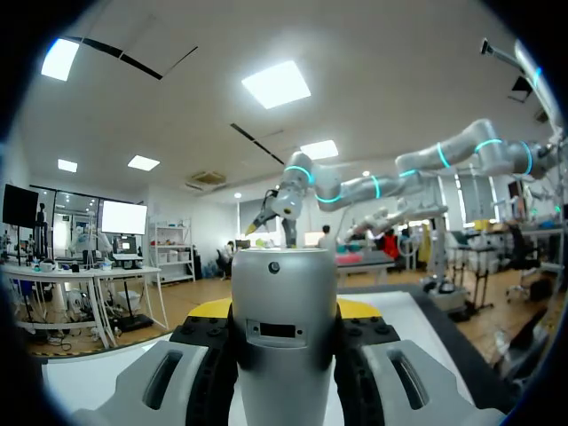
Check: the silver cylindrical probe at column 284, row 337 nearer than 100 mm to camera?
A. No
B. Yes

B. Yes

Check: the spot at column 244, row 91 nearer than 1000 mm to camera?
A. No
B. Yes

A. No

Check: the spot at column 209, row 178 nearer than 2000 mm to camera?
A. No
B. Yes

A. No

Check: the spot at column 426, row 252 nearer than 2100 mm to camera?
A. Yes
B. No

B. No

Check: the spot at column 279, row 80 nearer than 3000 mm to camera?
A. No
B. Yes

B. Yes

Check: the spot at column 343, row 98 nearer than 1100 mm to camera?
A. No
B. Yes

A. No

